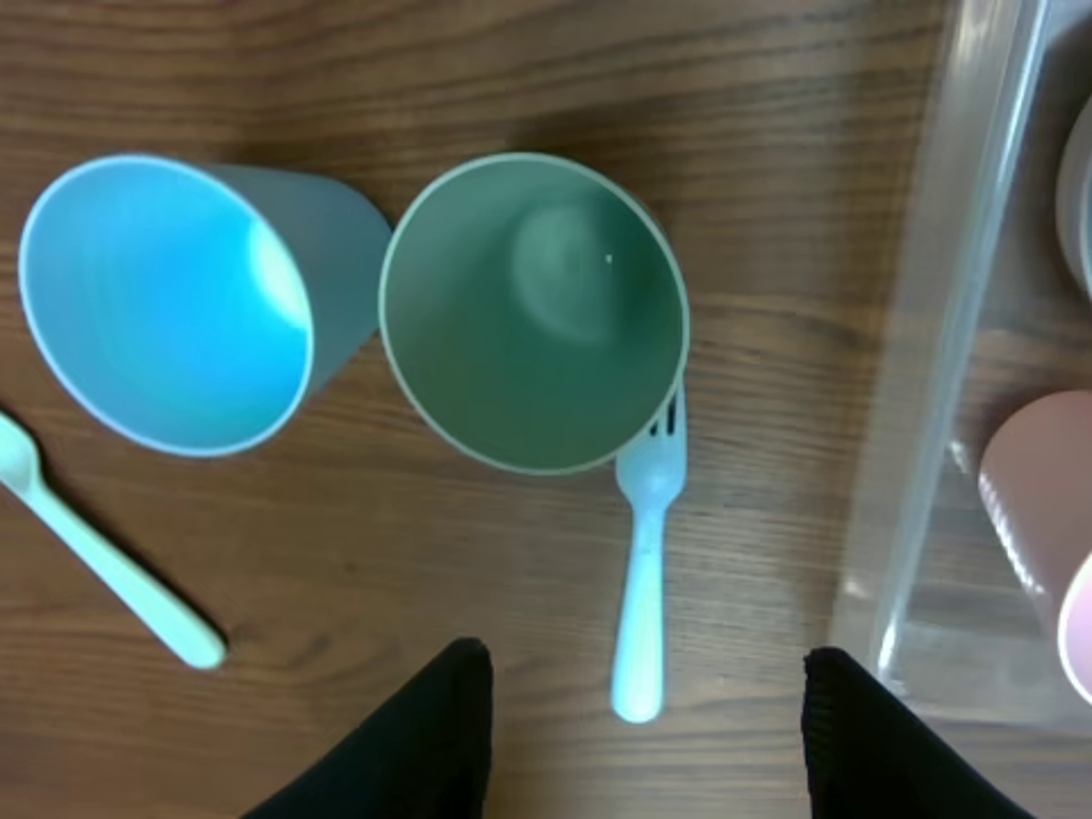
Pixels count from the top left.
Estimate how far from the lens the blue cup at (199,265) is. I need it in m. I'd estimate 0.235 metres.
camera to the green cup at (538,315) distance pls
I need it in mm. It's roughly 256 millimetres from the lens.
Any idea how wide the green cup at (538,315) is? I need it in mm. Somewhere near 77 millimetres.
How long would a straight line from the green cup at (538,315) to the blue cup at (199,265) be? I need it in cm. 10.9 centimetres
